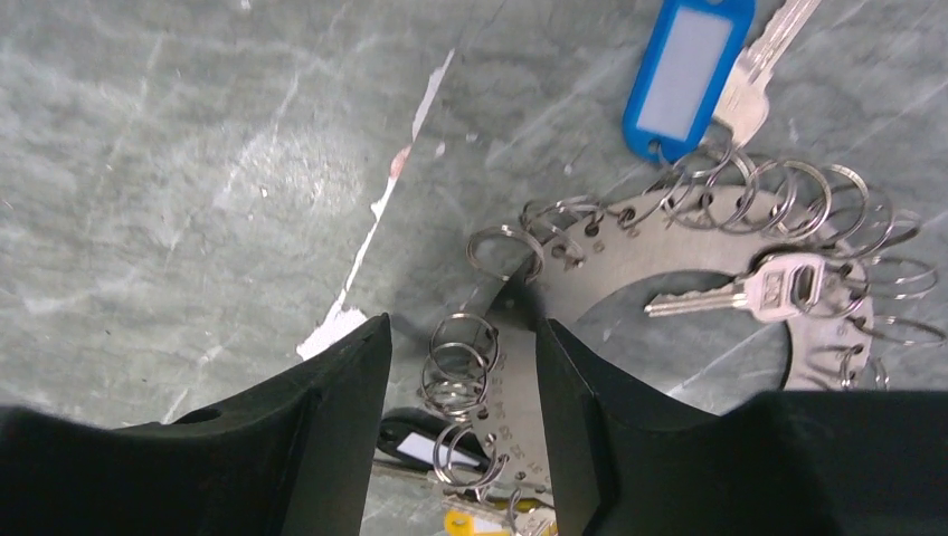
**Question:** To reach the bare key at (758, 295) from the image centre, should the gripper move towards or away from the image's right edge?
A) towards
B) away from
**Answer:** A) towards

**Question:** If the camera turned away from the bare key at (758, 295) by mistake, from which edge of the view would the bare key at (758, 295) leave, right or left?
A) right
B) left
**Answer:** A) right

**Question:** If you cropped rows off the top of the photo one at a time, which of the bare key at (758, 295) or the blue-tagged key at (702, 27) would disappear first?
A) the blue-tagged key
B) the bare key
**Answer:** A) the blue-tagged key

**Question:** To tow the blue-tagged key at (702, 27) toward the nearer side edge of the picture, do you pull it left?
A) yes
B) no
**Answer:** B) no

